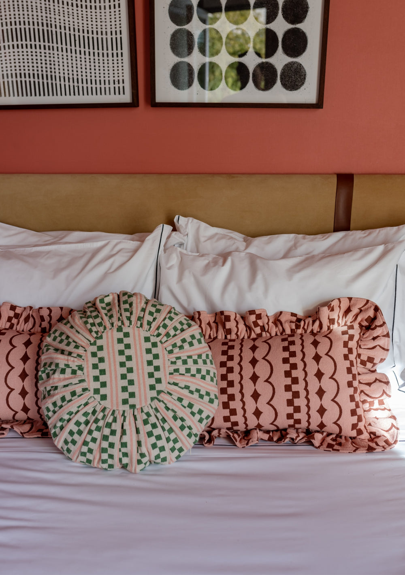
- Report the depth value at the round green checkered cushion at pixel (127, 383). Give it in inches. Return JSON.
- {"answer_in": 61.1}
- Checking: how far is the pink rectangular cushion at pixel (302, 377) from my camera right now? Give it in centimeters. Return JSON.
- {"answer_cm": 159.9}
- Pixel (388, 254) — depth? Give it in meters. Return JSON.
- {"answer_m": 1.773}
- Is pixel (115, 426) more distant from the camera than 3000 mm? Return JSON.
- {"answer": false}
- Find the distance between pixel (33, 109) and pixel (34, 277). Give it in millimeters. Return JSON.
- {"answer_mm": 634}
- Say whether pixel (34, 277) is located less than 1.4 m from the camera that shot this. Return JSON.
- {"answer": false}
